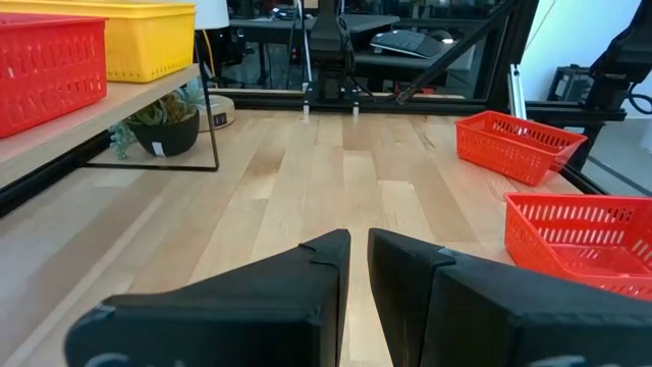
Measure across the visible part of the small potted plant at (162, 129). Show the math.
Real span ≈ 10.3 cm
Endpoints: (139, 143), (198, 110)
Span in the image = √((198 - 139)² + (143 - 110)²) = 68 px
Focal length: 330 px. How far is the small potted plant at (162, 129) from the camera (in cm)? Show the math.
Distance from the camera = focal length × real span / span in the image = 330 × 10.3 / 68 = 50.0 cm
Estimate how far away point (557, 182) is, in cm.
48.9
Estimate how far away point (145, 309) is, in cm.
3.7
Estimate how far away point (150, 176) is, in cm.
47.3
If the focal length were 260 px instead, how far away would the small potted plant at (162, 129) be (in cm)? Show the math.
Distance from the camera = focal length × real span / span in the image = 260 × 10.3 / 68 = 39.4 cm
